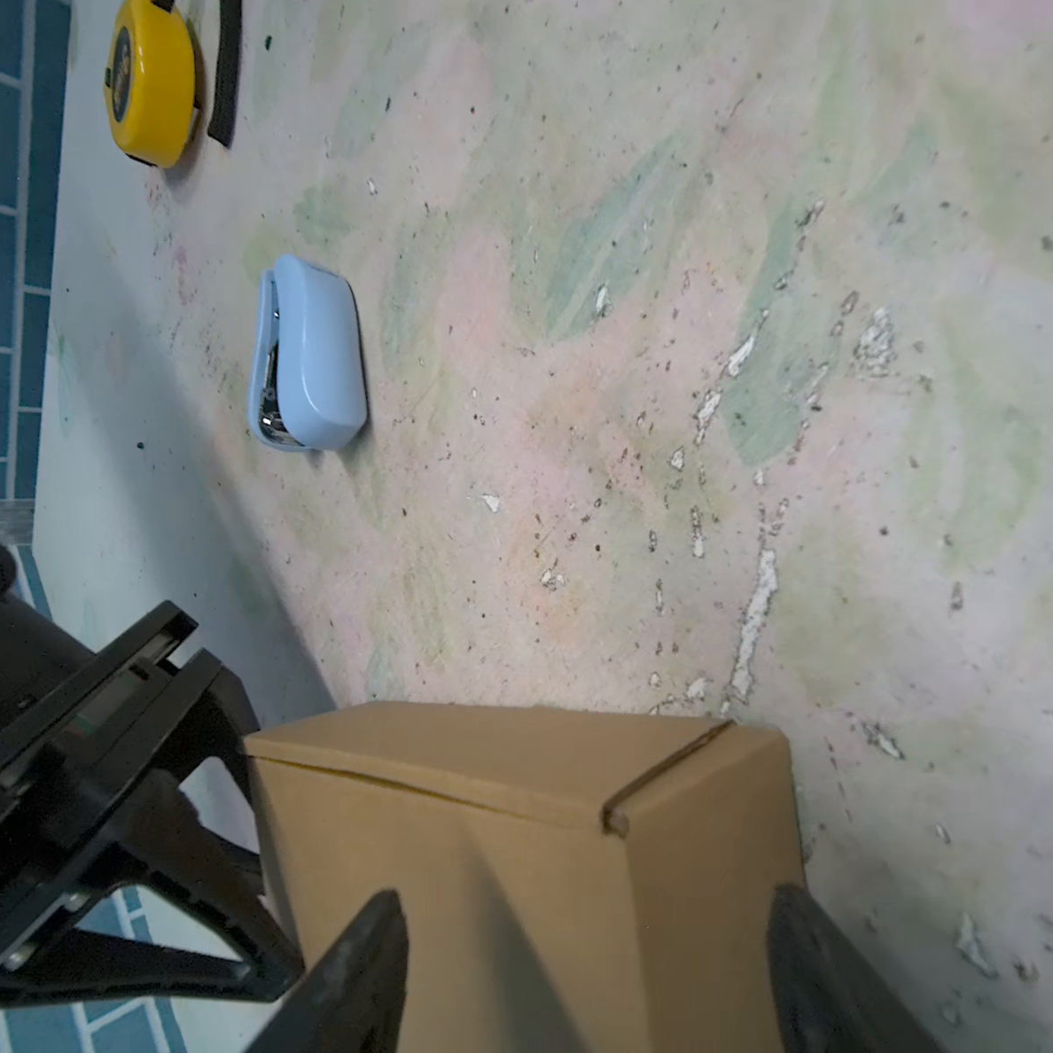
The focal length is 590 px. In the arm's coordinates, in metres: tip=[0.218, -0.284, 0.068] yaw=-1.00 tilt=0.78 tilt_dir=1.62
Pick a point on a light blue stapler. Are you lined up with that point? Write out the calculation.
Light blue stapler: at (308, 358)
Spot straight below the gripper: (595, 902)
Offset right in the picture ~ -0.145 m
Offset up in the picture ~ 0.106 m
Picture right, in the arm's axes = (cos(yaw), sin(yaw)) = (cos(-1.00), sin(-1.00)) = (0.540, -0.841)
Picture up, in the arm's axes = (-sin(yaw), cos(yaw)) = (0.841, 0.540)
Move = offset right * picture right + offset up * picture up = -0.145 * (0.540, -0.841) + 0.106 * (0.841, 0.540) = (0.011, 0.179) m
New position = tip + move = (0.218, -0.284) + (0.011, 0.179) = (0.229, -0.105) m
Distance to move = sqrt(0.011**2 + 0.179**2) = 0.179 m
Lined up (within 0.02 m)? 0.179 >= 0.02, so no
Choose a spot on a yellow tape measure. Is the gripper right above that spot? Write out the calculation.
Yellow tape measure: at (151, 76)
Spot straight below the gripper: (595, 902)
Offset right in the picture ~ -0.262 m
Offset up in the picture ~ 0.232 m
Picture right, in the arm's axes = (cos(yaw), sin(yaw)) = (cos(-1.00), sin(-1.00)) = (0.540, -0.841)
Picture up, in the arm's axes = (-sin(yaw), cos(yaw)) = (0.841, 0.540)
Move = offset right * picture right + offset up * picture up = -0.262 * (0.540, -0.841) + 0.232 * (0.841, 0.540) = (0.054, 0.346) m
New position = tip + move = (0.218, -0.284) + (0.054, 0.346) = (0.272, 0.062) m
Distance to move = sqrt(0.054**2 + 0.346**2) = 0.350 m
Lined up (within 0.02 m)? 0.350 >= 0.02, so no
